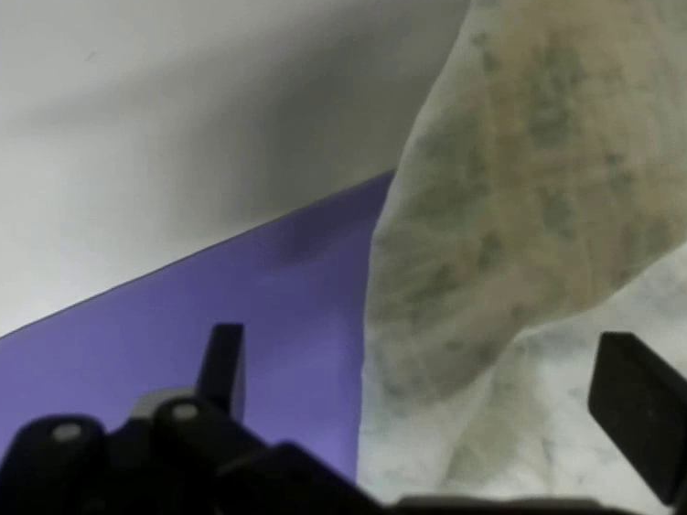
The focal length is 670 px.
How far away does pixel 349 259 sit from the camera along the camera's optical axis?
0.213m

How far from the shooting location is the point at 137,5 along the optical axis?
0.624 feet

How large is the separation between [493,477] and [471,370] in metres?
0.040

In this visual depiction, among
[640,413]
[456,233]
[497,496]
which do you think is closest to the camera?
[640,413]

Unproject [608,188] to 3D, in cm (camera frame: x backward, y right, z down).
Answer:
(-17.6, 6.7, -1.7)

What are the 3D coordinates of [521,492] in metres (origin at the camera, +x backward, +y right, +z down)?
(-0.199, 0.052, 0.069)

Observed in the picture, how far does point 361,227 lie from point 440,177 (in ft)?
0.172

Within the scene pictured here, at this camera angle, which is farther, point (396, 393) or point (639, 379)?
point (396, 393)

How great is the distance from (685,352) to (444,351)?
4.18 inches

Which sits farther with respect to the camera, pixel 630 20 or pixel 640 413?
pixel 630 20

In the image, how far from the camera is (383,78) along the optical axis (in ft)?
0.667

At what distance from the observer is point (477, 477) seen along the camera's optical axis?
18.7 centimetres

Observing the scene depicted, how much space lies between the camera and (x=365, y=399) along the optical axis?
6.99 inches

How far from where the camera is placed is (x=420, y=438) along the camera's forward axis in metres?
0.173

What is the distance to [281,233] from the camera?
0.209 metres

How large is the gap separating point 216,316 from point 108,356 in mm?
37

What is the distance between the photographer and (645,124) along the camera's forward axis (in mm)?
181

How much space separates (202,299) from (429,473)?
86 mm

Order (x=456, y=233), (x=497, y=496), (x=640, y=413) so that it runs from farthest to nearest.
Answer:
(x=497, y=496) → (x=456, y=233) → (x=640, y=413)

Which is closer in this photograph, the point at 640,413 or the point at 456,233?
the point at 640,413

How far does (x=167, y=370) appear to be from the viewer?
0.213 metres

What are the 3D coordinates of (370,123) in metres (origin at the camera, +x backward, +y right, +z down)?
(-0.205, 0.008, -0.041)

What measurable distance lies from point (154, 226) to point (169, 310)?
27mm
